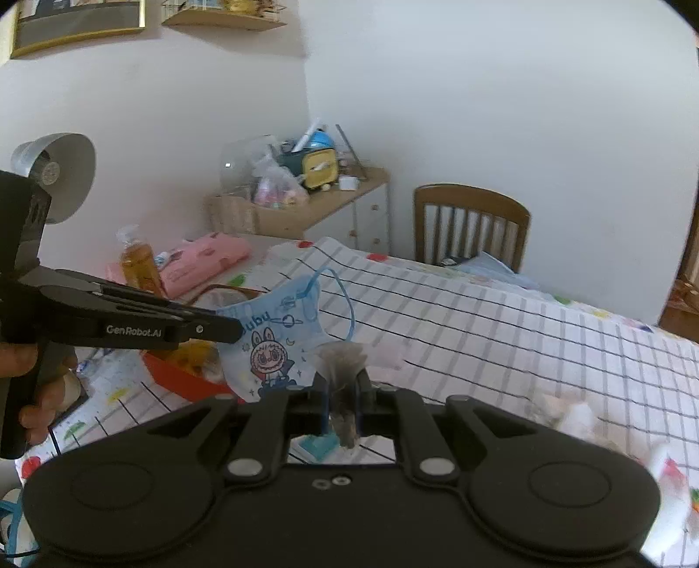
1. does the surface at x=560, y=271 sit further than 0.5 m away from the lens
yes
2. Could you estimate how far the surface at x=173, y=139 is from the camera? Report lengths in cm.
75.9 cm
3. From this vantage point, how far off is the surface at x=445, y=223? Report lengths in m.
1.195 m
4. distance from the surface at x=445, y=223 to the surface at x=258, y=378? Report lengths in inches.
43.9 in
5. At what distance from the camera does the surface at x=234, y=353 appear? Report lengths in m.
0.244 m
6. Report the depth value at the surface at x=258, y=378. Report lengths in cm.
24.6 cm
